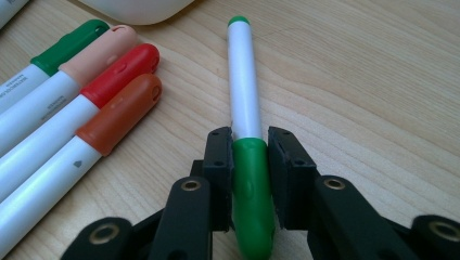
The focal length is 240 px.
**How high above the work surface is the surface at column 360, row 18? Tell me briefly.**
It's 0 millimetres up.

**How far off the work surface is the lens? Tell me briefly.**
It's 108 millimetres up.

